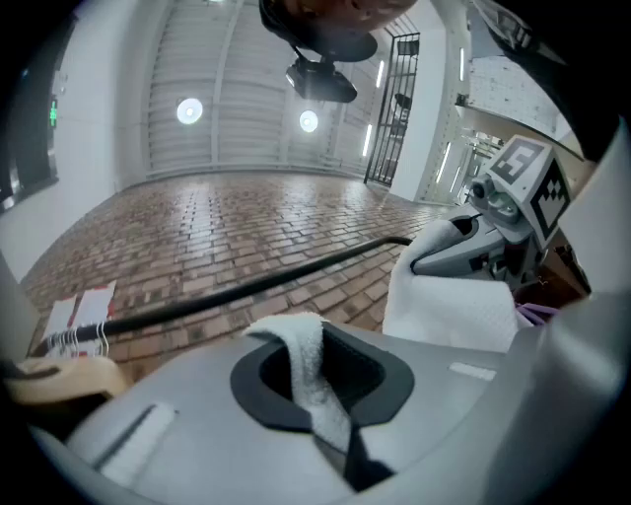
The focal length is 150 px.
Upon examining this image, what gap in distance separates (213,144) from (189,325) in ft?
12.35

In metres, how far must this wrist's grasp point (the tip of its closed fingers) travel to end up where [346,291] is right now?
0.41

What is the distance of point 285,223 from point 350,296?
0.60 metres

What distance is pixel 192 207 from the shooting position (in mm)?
903

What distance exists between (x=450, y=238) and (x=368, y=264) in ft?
1.72

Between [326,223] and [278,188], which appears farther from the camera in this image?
[278,188]

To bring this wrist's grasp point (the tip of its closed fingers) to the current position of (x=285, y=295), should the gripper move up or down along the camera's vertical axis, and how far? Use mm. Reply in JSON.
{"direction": "down", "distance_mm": 86}

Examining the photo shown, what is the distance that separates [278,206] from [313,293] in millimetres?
860

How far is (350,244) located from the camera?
80.8cm

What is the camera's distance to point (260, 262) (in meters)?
0.55

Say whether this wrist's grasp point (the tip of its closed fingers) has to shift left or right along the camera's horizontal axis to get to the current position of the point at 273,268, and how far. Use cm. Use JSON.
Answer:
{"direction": "left", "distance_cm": 16.6}

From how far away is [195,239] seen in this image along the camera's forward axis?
602mm

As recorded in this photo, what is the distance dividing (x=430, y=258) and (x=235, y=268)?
55.9 centimetres

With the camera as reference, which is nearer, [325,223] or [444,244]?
[444,244]

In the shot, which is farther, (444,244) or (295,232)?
(295,232)

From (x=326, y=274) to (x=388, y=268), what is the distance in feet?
1.04

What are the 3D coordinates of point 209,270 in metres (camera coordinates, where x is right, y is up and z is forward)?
(-0.382, -0.072, 0.466)

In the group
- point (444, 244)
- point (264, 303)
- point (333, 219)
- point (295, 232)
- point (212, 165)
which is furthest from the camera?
point (212, 165)

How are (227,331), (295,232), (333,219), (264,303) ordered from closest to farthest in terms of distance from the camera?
(227,331), (264,303), (295,232), (333,219)

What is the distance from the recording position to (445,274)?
0.12 meters

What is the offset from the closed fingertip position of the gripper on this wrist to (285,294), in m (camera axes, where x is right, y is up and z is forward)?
(-0.104, -0.084, 0.340)

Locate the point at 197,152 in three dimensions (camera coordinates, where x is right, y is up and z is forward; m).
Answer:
(-2.541, 2.116, 2.346)

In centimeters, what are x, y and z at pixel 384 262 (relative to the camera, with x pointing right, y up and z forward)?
(33.3, -6.0, 69.1)

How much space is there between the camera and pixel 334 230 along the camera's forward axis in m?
0.92

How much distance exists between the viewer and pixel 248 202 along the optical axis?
3.629 ft

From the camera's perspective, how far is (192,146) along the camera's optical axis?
222.0 centimetres

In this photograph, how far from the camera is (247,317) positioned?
359 millimetres
